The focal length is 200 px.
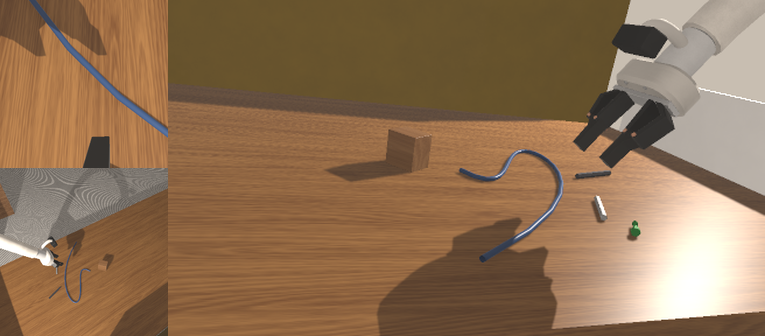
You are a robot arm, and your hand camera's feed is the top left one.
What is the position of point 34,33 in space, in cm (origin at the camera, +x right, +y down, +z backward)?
(-5.0, -5.3, -21.8)

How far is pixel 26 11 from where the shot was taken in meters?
0.228

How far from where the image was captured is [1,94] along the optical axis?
20.3cm

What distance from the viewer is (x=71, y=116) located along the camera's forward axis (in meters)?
0.188

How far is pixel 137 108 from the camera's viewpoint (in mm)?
175

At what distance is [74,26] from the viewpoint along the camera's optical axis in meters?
0.215

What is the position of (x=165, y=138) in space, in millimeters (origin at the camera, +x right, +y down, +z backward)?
(71, 48, -170)

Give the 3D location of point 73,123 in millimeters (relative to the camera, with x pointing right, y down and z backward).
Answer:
(-8, 34, -186)

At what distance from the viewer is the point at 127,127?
0.178 meters

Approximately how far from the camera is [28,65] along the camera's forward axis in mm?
208

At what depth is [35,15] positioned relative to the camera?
225 millimetres

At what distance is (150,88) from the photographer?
185 millimetres
